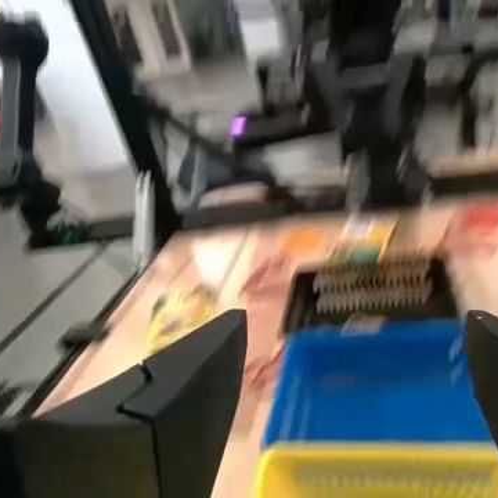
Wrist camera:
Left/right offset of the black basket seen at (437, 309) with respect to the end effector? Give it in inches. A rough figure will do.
Something like 4 in right.

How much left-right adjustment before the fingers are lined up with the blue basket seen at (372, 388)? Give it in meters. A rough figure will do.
Maybe 0.04 m right.

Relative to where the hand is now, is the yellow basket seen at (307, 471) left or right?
Left, that's it.

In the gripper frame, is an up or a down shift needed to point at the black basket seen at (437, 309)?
Shift down.

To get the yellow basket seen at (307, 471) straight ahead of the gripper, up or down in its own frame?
Go down.

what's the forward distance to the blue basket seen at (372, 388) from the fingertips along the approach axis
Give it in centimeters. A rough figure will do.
Estimated 22 cm.

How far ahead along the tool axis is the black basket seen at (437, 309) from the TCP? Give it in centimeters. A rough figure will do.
Estimated 30 cm.

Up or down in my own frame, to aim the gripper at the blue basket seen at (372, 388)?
It's down in the gripper's frame.

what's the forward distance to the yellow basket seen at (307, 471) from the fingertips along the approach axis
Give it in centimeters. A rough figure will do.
12 cm or so.

